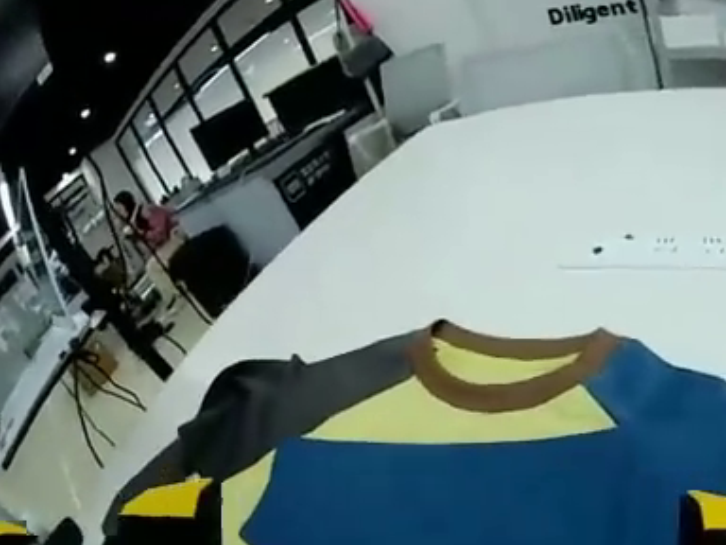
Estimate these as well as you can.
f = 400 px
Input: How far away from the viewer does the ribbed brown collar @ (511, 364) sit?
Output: approx. 0.24 m
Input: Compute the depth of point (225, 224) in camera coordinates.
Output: approx. 2.34 m
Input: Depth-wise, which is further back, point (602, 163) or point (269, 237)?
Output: point (269, 237)
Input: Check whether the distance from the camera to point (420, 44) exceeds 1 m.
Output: yes
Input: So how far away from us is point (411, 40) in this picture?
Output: approx. 2.12 m
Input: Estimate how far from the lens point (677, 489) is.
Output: approx. 0.12 m
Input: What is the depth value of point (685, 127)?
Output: approx. 0.41 m
